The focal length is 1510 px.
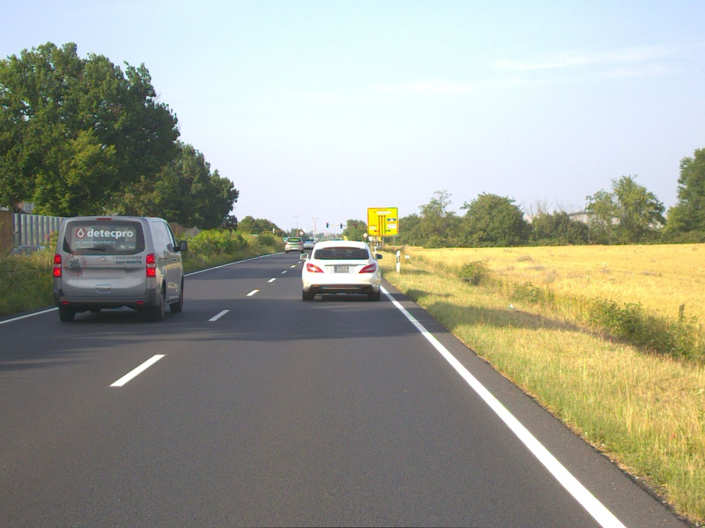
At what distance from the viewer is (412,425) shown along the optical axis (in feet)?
39.5

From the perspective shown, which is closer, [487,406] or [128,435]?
[128,435]

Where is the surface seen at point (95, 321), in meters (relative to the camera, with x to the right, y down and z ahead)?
(-4.47, 0.99, 26.22)

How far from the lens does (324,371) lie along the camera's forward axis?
54.3ft

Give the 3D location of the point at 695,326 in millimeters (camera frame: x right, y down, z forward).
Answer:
(6533, 1182, 28740)

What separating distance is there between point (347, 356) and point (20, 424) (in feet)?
23.5

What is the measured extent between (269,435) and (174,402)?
8.38 ft

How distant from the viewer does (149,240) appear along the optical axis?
25.0 meters

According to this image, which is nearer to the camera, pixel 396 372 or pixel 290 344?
pixel 396 372

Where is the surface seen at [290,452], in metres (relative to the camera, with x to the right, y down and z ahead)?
(-0.44, 1.32, 10.63)

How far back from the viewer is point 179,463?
1010 centimetres

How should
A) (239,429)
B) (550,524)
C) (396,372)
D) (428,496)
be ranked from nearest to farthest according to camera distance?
(550,524)
(428,496)
(239,429)
(396,372)

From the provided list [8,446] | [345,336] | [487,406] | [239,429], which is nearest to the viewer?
[8,446]

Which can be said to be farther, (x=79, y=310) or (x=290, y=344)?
(x=79, y=310)

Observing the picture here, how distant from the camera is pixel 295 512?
326 inches

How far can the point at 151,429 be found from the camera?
11773 mm

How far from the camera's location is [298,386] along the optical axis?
15188 millimetres

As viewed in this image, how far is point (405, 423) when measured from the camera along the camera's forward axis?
40.5 ft

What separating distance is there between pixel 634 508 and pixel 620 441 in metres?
2.75

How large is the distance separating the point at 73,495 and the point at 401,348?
11.6 m

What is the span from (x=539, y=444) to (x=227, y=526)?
357 centimetres

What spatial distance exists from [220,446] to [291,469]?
3.70ft

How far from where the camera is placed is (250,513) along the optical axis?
8276 millimetres
